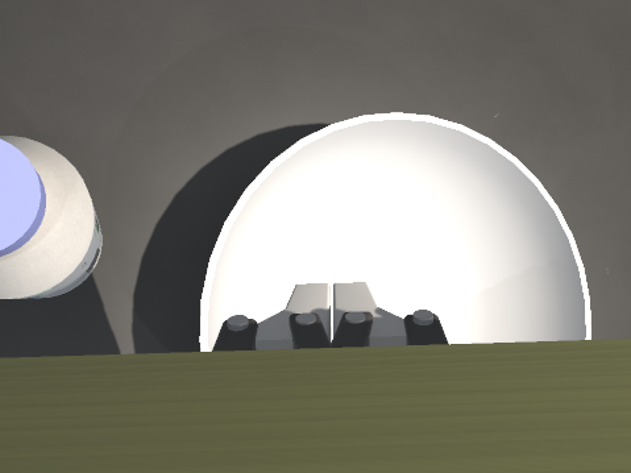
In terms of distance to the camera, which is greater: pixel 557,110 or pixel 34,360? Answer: pixel 557,110
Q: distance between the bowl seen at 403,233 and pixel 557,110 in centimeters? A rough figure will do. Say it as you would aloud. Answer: thirteen centimetres
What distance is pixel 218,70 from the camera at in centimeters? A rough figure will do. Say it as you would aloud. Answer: thirty-four centimetres
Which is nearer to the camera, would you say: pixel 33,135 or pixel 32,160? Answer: pixel 32,160
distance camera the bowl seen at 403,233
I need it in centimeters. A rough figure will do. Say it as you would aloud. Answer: thirty-five centimetres
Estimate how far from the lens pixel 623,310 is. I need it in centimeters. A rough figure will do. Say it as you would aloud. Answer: thirty-nine centimetres
